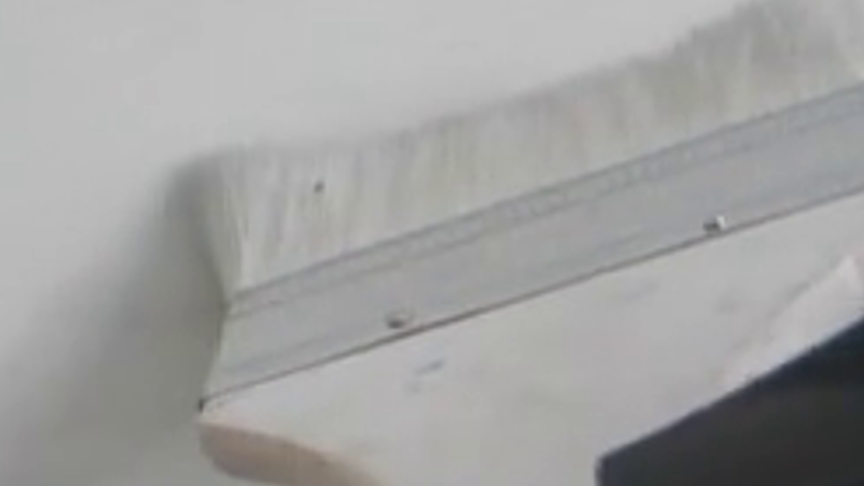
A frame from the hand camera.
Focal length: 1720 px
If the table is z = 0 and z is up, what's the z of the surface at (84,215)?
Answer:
approx. 0.0 cm
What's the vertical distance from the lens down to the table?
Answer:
approx. 25.7 cm
